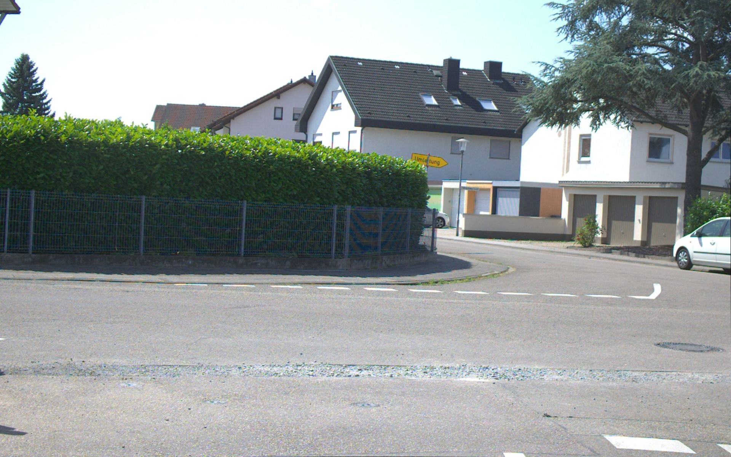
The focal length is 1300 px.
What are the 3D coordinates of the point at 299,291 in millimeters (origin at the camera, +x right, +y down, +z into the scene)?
(-943, 989, 19251)

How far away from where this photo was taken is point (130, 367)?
10.7m

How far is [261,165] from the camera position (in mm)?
24825

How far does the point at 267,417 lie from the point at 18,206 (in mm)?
14222

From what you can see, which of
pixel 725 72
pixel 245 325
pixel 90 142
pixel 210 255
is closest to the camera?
pixel 245 325

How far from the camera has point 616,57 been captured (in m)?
43.2

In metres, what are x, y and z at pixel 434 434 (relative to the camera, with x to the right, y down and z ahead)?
(0.46, 1.34, 8.36)

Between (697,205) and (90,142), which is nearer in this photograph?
(90,142)

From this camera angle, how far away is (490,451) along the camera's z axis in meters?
7.88

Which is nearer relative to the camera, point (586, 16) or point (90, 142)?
point (90, 142)

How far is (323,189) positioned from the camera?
85.0 ft

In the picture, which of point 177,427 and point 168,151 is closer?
point 177,427

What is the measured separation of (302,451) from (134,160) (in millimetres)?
16110

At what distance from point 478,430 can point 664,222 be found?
46017 mm

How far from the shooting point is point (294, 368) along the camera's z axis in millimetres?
10950

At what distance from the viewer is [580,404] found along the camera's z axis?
10065 mm

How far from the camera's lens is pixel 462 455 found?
777cm

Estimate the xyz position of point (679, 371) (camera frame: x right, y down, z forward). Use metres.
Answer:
(2.98, 1.38, 12.29)

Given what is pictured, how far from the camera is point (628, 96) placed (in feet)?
157

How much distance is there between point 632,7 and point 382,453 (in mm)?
40572

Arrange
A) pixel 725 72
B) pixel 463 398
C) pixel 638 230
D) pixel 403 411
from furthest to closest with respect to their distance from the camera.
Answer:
pixel 638 230
pixel 725 72
pixel 463 398
pixel 403 411

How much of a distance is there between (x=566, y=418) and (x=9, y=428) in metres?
3.90

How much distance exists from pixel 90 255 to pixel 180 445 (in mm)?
15253
